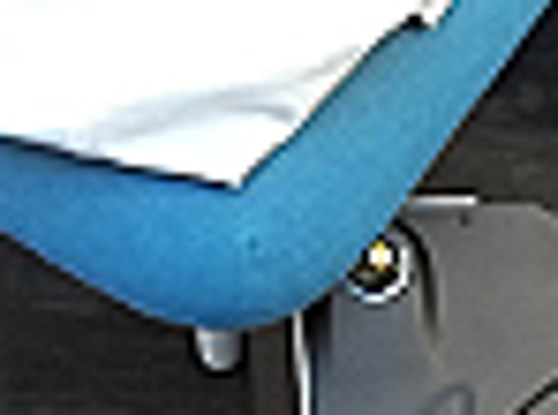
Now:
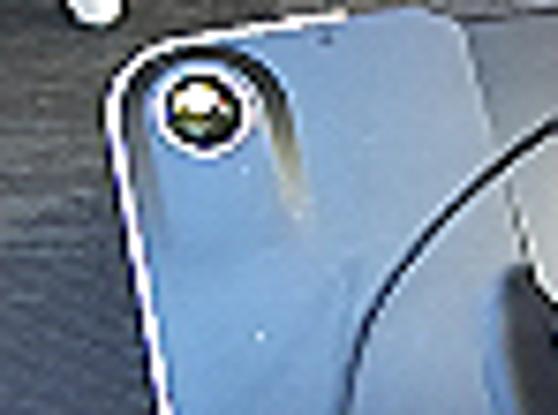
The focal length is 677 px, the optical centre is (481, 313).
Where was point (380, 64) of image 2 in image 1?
[504, 244]
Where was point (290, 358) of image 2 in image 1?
out of view
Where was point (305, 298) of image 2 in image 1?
out of view
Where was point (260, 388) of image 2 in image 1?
out of view
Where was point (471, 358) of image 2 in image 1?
out of view
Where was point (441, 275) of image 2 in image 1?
out of view
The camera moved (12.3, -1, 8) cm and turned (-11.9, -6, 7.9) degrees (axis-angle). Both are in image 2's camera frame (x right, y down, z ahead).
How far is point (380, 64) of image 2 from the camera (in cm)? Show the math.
Same point in image 1: (504, 244)
Lens distortion: small
Corrected for the turn = (504, 244) rotated by (11.9, 6, -7.9) degrees = (558, 88)
Shift in x = 558 - 380 = 178 px
Pixels from centre = 558 - 481 = 77 px
Depth = (focal length · move right - pixels from centre · move ahead) / shift = (677 · 12.3 - 77 · 8) / 178 = (8327.1 - 616) / 178 = 7711.1 / 178 = 43.3 cm
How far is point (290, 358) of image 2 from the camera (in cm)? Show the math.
Same point in image 1: out of view, so can't triangulate
Depth ≈ 38.9 cm
